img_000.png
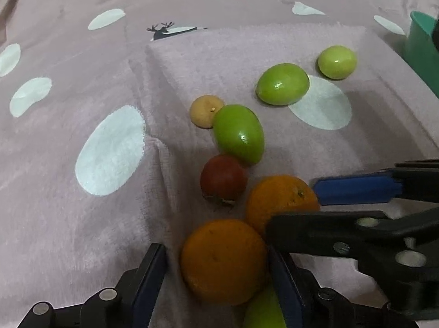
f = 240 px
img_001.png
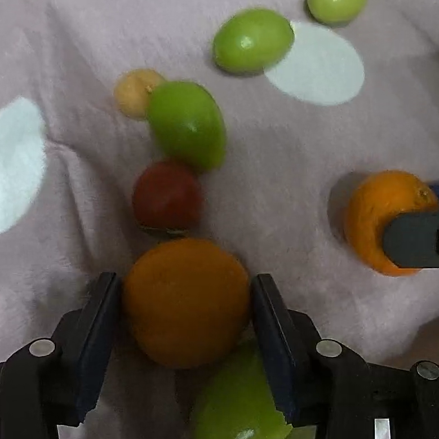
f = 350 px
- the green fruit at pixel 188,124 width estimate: 3.2 centimetres
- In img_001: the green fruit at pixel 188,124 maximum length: 4.6 centimetres
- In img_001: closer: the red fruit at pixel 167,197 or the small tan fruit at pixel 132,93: the red fruit
